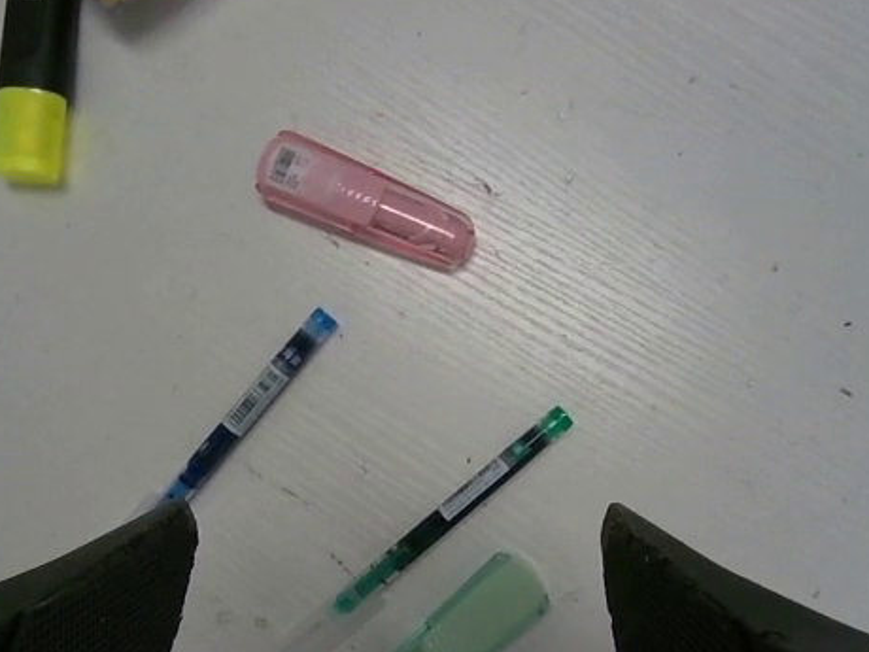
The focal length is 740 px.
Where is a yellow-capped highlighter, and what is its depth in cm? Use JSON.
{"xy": [36, 68], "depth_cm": 28.4}
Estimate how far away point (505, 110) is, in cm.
27.9
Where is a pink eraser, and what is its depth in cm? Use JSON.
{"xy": [365, 199], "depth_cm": 27.3}
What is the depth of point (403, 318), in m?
0.283
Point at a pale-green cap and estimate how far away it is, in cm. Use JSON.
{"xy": [450, 641], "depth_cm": 27.2}
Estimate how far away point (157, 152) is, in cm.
29.2
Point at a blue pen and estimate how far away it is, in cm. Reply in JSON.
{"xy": [248, 407], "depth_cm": 28.0}
